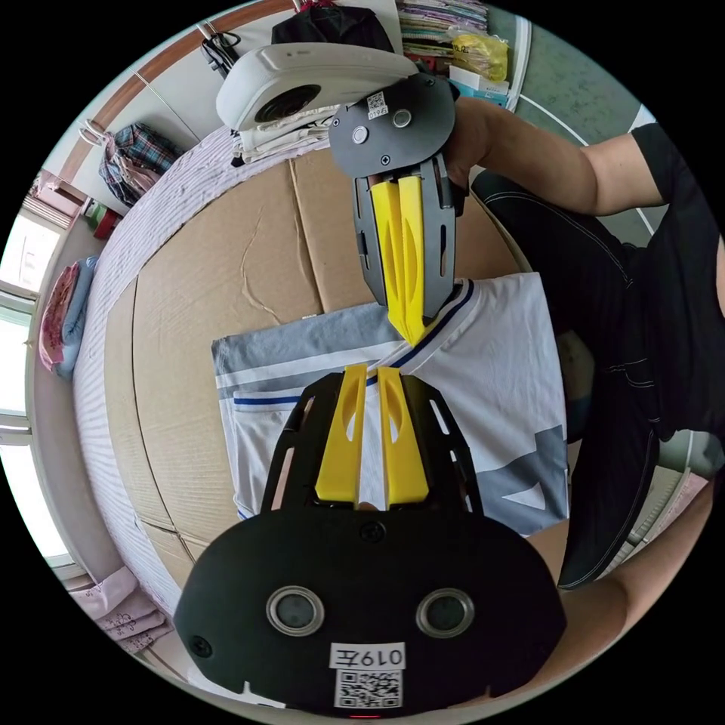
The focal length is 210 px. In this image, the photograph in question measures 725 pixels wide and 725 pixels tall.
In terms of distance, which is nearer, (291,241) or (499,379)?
(499,379)

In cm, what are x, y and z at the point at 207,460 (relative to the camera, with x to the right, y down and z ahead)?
(-34.0, 19.3, 34.9)

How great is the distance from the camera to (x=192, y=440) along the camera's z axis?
36.3 centimetres

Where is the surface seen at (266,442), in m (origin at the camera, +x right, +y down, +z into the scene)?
(-0.175, 0.126, 0.330)

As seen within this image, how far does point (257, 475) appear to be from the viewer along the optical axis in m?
0.32

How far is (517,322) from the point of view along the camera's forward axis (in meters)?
0.30

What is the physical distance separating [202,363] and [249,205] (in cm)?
48.7

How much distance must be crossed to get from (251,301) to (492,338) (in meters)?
0.47

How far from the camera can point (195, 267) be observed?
45.7 cm

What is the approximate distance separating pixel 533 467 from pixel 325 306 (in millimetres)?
463

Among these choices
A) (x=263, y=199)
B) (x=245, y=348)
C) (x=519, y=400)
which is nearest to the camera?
(x=519, y=400)

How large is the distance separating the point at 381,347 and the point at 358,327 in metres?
0.05

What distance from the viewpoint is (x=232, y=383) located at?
0.36m

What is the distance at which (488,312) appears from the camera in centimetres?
30.7

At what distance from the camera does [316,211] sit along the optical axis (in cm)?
41.3

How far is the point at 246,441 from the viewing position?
1.100 ft

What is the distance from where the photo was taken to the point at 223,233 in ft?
1.50

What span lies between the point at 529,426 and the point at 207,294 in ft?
2.44

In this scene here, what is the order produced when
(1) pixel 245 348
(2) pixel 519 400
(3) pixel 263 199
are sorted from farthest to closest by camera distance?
1. (3) pixel 263 199
2. (1) pixel 245 348
3. (2) pixel 519 400

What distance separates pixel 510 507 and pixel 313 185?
2.769 feet

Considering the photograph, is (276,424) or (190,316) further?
(190,316)

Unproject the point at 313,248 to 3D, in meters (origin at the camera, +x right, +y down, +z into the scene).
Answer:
(-0.111, -0.252, 0.393)

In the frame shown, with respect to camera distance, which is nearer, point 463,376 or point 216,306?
point 463,376
